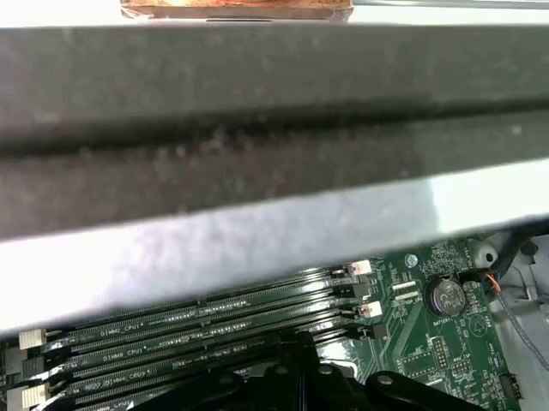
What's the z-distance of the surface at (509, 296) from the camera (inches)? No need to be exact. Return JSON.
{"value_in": 9}
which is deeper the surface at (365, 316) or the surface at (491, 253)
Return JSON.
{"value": "surface at (491, 253)"}
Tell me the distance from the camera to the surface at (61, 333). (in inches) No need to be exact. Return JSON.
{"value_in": 6}
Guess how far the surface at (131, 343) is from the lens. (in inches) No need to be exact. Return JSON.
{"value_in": 6}
